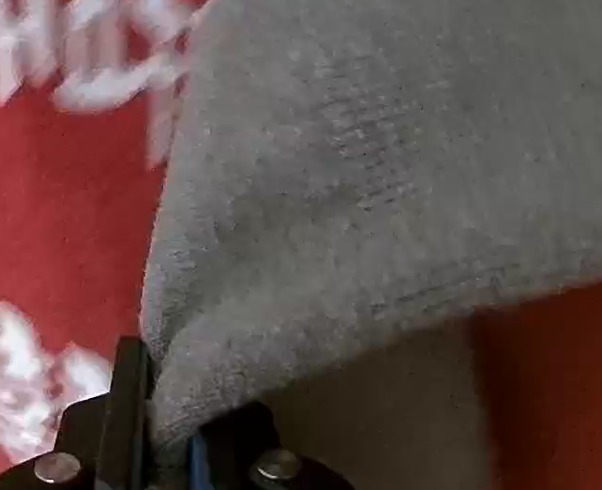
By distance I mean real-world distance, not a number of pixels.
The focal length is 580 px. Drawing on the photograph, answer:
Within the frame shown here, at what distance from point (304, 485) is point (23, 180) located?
27.0 cm

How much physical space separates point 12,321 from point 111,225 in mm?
115

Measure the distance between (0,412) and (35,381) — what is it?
0.208 feet

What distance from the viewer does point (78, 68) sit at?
258mm

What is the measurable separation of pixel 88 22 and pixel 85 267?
15.0 cm

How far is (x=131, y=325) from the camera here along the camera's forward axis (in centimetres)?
35.1

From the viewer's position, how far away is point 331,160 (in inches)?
5.20

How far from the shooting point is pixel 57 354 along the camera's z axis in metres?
0.369

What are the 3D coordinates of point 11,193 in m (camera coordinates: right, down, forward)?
(-0.163, -0.028, 0.298)

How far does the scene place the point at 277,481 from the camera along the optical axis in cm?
8.5

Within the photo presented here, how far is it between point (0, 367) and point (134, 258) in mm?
160

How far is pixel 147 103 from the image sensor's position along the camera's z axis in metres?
0.273

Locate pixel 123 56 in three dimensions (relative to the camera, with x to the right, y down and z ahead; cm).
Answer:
(-8.3, -9.0, 25.7)

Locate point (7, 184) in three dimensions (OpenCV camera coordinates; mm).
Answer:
(-164, -33, 294)

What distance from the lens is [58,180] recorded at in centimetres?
29.5

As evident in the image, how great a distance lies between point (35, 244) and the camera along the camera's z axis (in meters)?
0.318

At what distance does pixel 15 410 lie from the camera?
0.410 metres
